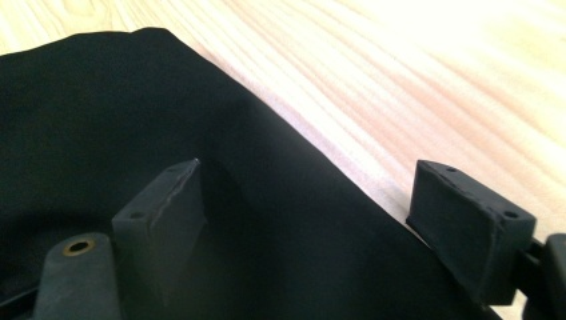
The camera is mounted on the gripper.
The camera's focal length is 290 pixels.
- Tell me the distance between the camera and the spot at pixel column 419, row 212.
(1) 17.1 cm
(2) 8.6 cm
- (2) 8.6 cm
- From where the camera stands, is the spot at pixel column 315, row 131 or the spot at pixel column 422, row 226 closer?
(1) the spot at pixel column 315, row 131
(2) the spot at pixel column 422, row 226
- (2) the spot at pixel column 422, row 226
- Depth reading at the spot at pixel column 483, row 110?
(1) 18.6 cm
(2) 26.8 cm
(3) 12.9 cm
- (3) 12.9 cm
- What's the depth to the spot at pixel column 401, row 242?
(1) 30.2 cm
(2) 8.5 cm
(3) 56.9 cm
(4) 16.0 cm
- (2) 8.5 cm
